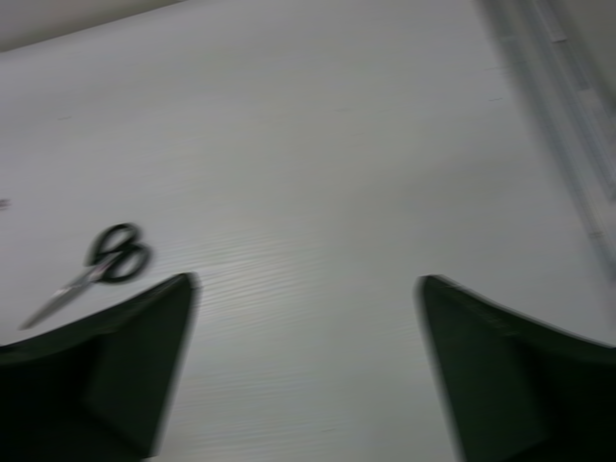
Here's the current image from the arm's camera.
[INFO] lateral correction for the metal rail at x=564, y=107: right 26.3 cm
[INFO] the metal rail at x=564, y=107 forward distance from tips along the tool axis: 26.5 cm
